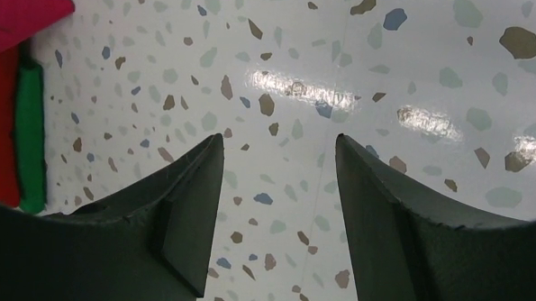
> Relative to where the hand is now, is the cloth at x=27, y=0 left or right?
Left
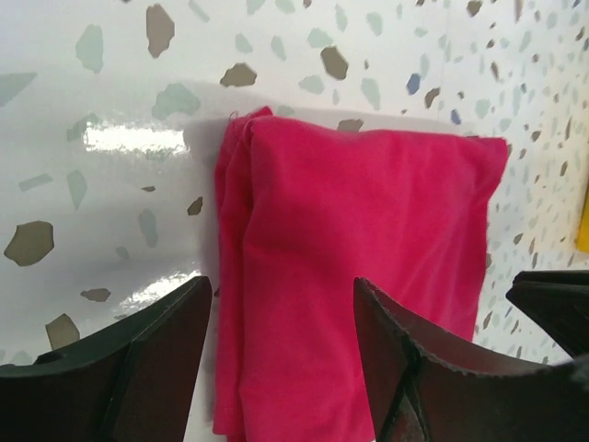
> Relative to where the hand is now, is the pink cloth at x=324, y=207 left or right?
Right
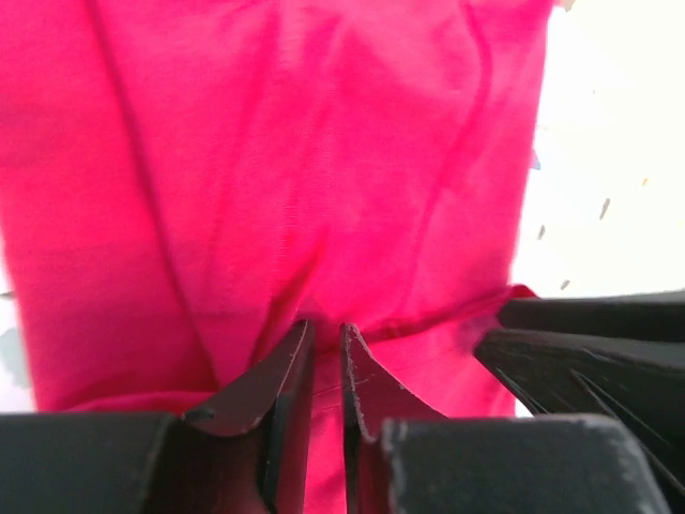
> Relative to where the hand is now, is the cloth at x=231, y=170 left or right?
Left
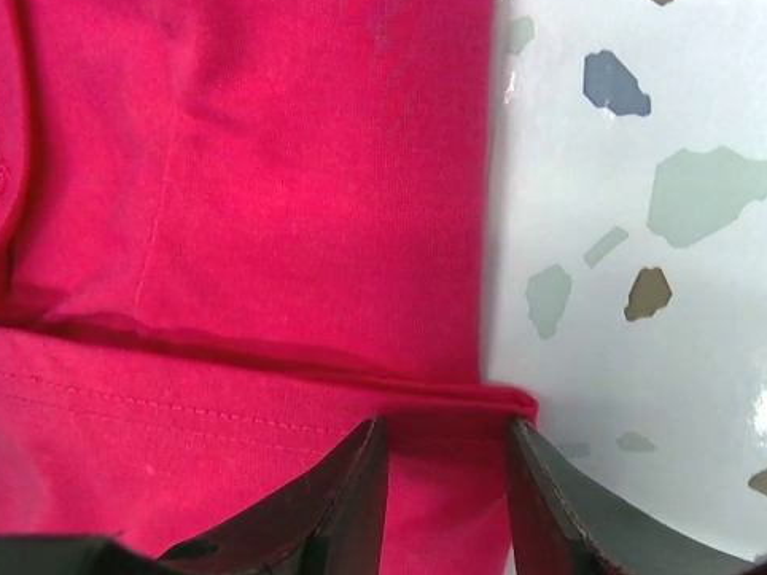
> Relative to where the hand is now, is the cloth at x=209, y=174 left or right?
Left
